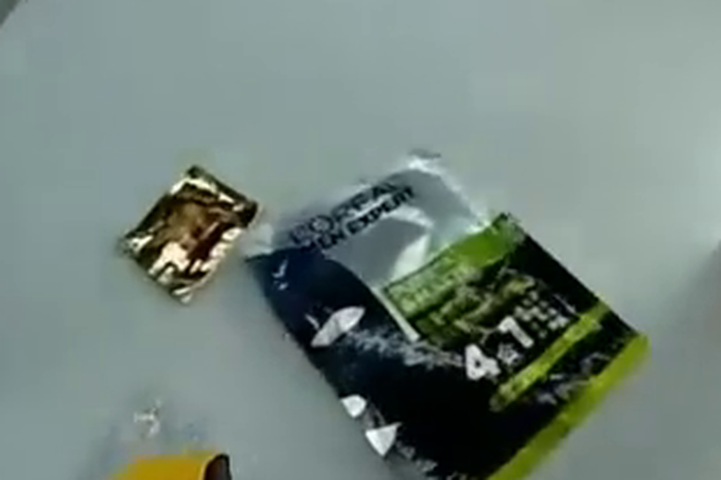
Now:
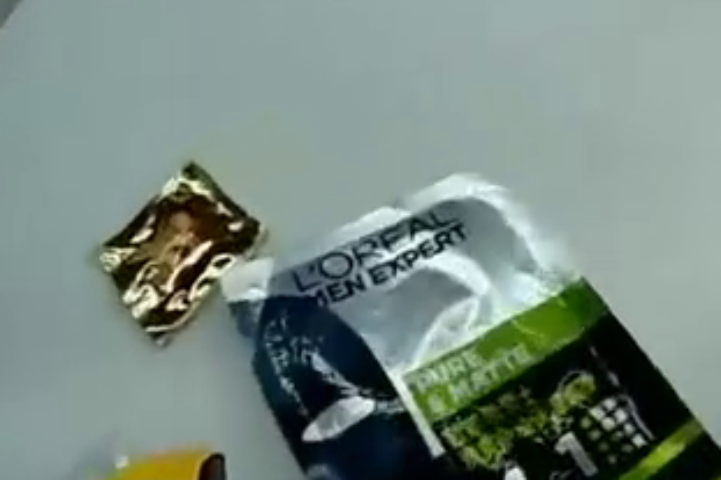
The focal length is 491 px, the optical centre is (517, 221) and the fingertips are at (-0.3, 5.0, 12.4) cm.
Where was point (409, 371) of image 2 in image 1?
[386, 285]
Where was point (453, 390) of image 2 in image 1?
[419, 296]
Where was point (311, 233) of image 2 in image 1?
[299, 204]
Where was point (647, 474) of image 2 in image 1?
[572, 342]
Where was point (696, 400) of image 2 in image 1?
[602, 291]
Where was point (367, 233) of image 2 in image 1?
[341, 200]
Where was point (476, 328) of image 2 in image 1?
[430, 254]
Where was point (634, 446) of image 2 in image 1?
[558, 324]
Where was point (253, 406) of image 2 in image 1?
[271, 330]
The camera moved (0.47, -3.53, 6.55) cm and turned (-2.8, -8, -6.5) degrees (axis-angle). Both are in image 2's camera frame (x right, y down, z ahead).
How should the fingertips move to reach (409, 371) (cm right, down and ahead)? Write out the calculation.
Same point in image 1: (386, 285)
Lens distortion: small
Corrected for the turn = (386, 285) rotated by (2.8, 8, 6.5) degrees = (453, 248)
Disparity in y = 248 - 371 = -123 px
Pixels from centre = 248 - 221 = 27 px
Depth = (focal length * move down - pixels from centre * move ahead) / disparity = (491 * (-3.53) - 27 * 6.55) / (-123) = (-1733.23 - 176.85) / (-123) = -1910.08 / (-123) = 15.5 cm
Right of the camera: about -3.6 cm
Down from the camera: about 5.0 cm
Offset = (right, down, depth) - fingertips = (-3.6, 5.0, 15.5) - (-0.3, 5.0, 12.4) = (-3.3, 0.0, 3.1) cm
If I closed now, would that point be between the fingertips? no
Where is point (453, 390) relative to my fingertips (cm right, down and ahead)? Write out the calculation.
Same point in image 1: (419, 296)
Lens distortion: small
Corrected for the turn = (419, 296) rotated by (2.8, 8, 6.5) degrees = (483, 263)
Disparity in y = 263 - 390 = -127 px
Pixels from centre = 263 - 221 = 42 px
Depth = (focal length * move down - pixels from centre * move ahead) / disparity = (491 * (-3.53) - 42 * 6.55) / (-127) = (-1733.23 - 275.1) / (-127) = -2008.33 / (-127) = 15.8 cm
Right of the camera: about -2.2 cm
Down from the camera: about 5.7 cm
Offset = (right, down, depth) - fingertips = (-2.2, 5.7, 15.8) - (-0.3, 5.0, 12.4) = (-1.9, 0.7, 3.4) cm
If I closed now, would that point be between the fingertips? no
